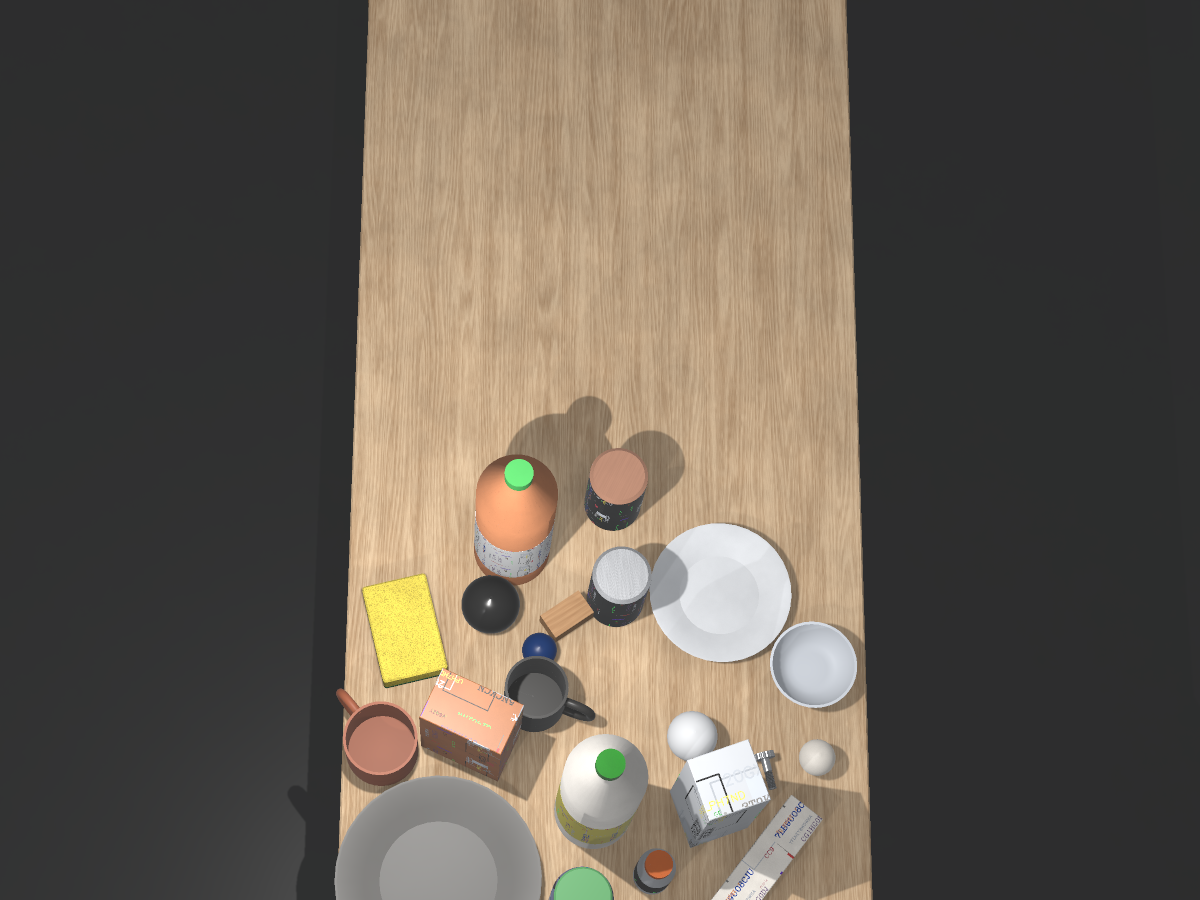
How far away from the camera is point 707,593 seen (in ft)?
9.10

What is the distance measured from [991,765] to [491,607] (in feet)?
4.07

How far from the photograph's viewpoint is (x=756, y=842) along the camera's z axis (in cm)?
265.9

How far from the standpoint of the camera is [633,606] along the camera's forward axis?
2.67 m

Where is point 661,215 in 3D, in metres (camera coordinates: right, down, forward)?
(0.075, -0.285, 2.912)

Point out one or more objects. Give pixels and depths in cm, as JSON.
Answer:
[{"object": "can", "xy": [619, 586], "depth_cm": 264.7}, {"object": "block", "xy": [566, 616], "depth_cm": 273.0}]

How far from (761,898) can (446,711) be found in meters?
0.42

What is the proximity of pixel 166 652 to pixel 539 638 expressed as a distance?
1.10 metres

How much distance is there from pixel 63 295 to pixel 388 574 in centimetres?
125.3

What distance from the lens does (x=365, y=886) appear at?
8.682 feet

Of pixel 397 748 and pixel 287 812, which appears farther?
pixel 287 812

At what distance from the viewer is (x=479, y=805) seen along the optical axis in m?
2.67

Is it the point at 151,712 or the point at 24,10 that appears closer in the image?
the point at 151,712

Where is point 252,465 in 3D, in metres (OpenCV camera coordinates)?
(-0.540, 0.024, 3.725)

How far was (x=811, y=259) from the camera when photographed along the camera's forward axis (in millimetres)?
2907

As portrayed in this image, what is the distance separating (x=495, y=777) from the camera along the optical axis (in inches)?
105.47

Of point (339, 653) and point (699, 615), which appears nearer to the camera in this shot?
point (699, 615)

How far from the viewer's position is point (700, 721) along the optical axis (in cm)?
267.8
